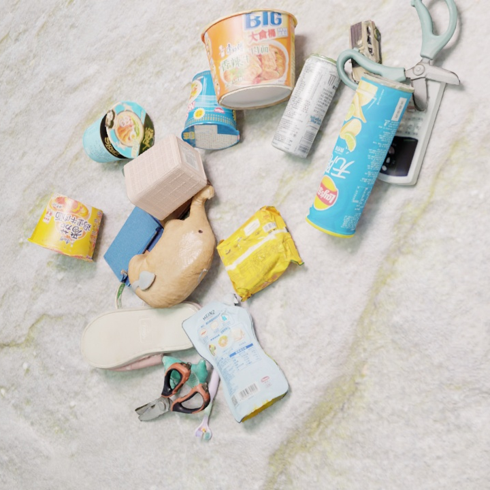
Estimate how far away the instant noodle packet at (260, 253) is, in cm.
97.2
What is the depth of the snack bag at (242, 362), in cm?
97.8
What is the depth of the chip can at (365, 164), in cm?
83.5
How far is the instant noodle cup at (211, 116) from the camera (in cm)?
105.1
